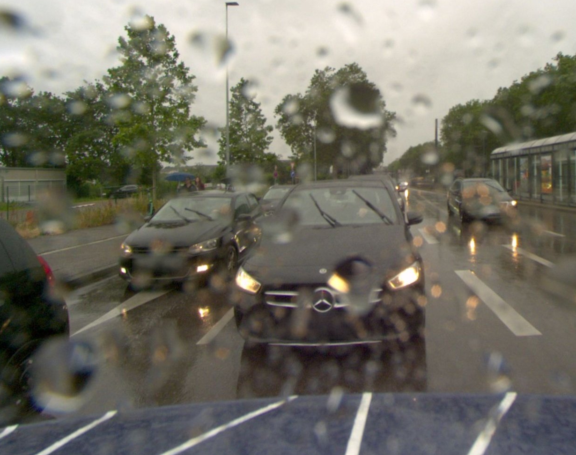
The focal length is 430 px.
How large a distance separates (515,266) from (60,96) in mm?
69084

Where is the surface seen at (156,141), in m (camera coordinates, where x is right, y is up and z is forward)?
(-5.84, 4.06, 21.04)

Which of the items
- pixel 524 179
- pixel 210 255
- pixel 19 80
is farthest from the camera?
pixel 19 80

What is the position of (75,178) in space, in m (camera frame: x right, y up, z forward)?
(-29.49, 7.47, 68.11)

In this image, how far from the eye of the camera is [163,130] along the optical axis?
1904 cm

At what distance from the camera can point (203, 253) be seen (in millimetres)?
6752

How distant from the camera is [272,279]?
3853mm

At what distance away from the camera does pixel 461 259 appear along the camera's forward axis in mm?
8131

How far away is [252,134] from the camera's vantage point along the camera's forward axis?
30853 millimetres

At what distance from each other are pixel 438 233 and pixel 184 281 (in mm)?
7744

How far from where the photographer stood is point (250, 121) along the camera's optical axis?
3170 centimetres

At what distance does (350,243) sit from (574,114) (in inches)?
2115

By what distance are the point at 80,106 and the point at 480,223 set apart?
189ft

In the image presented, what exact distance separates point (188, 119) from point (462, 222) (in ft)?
45.4

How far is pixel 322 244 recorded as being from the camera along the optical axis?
442 cm

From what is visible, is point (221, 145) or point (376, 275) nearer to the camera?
point (376, 275)

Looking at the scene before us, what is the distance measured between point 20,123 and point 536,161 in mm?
67377

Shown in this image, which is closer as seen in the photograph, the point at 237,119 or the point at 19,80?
the point at 237,119

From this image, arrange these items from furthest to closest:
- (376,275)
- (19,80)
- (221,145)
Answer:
(19,80) > (221,145) > (376,275)

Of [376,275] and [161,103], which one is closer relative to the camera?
[376,275]

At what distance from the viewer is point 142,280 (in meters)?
6.56

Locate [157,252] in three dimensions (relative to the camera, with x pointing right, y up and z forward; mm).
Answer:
(-1746, -312, 6554)

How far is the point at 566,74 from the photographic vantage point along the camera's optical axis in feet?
163
